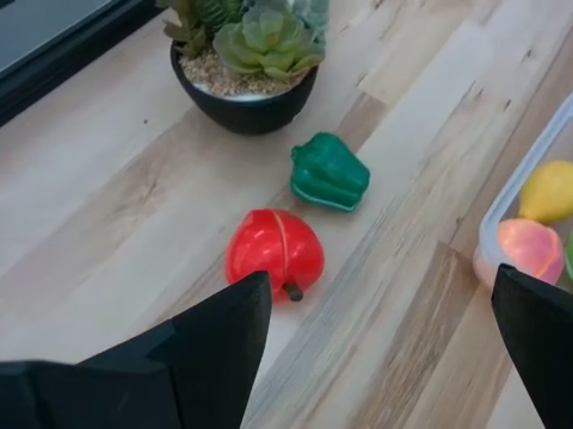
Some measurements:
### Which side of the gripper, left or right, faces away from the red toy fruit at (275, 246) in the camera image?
right

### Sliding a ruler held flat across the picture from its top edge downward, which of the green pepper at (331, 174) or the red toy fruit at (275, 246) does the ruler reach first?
the green pepper

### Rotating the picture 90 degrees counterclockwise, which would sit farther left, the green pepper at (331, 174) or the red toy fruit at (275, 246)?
the green pepper

